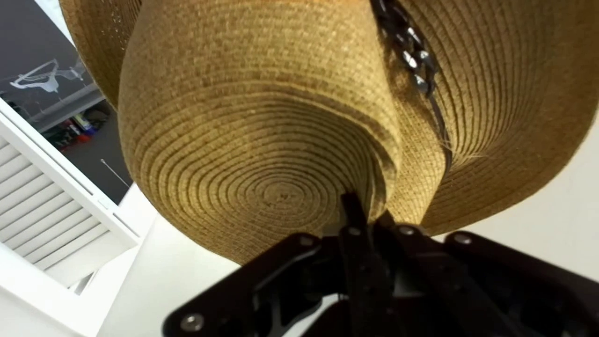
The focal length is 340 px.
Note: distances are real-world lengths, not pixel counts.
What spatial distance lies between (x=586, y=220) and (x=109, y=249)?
44.50 inches

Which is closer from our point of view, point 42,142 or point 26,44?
point 42,142

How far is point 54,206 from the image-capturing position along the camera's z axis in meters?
0.936

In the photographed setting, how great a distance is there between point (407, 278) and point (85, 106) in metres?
2.229

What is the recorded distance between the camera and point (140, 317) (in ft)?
3.467

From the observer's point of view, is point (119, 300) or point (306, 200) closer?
point (306, 200)

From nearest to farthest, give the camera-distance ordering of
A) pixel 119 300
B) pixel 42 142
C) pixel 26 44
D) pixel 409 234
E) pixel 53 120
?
pixel 409 234 → pixel 42 142 → pixel 119 300 → pixel 26 44 → pixel 53 120

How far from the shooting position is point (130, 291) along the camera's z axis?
114.0 centimetres

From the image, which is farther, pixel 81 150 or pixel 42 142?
pixel 81 150

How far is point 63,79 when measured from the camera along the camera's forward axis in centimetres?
182.6

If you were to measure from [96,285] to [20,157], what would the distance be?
46.1cm

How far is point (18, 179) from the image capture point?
879 mm

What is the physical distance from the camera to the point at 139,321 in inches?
41.13

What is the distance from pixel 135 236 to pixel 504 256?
3.702 feet

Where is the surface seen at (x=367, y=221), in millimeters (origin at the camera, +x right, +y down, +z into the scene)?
(26, 20, 136)

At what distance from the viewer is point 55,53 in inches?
69.78

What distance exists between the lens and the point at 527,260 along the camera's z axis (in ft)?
0.350

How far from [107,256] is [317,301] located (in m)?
1.122

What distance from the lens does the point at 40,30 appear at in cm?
171.2

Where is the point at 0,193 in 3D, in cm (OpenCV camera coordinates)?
(-77.1, 5.8, 88.0)

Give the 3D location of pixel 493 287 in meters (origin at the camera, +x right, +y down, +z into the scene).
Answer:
(0.061, 0.037, 0.110)

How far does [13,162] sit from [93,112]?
1338 mm

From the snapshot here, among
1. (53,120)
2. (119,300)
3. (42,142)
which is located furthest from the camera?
(53,120)
